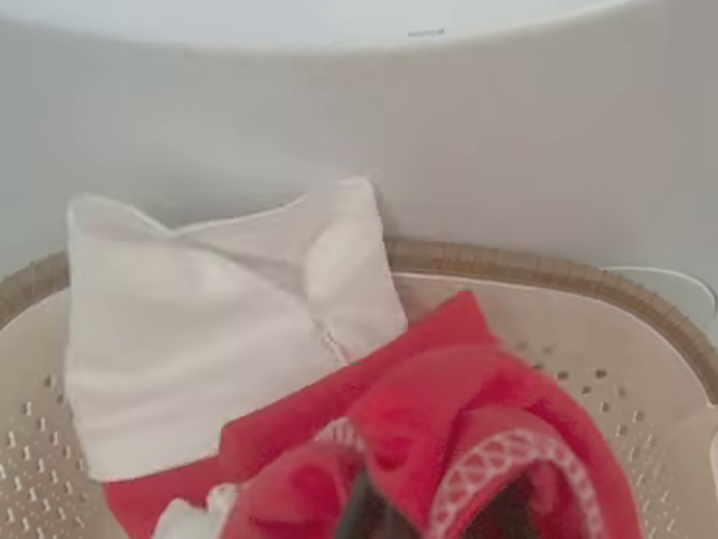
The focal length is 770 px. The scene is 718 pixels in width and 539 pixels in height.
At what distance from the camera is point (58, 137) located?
24.7 cm

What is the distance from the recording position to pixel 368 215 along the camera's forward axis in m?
0.26

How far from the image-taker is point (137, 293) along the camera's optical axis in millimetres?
265

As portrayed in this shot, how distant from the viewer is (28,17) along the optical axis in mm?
213

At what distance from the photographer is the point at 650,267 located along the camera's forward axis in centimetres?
31.2

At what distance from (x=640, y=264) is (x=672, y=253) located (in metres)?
0.01

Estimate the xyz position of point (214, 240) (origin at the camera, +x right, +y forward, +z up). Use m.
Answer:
(-0.048, 0.266, 0.009)

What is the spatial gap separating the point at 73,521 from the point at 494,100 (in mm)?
250

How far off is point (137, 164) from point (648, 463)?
0.720 ft

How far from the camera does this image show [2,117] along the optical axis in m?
0.24

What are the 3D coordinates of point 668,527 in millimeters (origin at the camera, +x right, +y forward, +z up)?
(120, 279, -100)

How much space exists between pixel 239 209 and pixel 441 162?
0.07 m

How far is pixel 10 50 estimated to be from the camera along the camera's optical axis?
220 millimetres

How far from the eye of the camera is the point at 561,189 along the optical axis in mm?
264

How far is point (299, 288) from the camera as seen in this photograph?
0.875ft

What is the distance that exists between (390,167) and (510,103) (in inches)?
1.86

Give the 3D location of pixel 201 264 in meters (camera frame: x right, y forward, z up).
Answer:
(-0.052, 0.261, 0.001)

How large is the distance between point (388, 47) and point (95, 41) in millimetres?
79
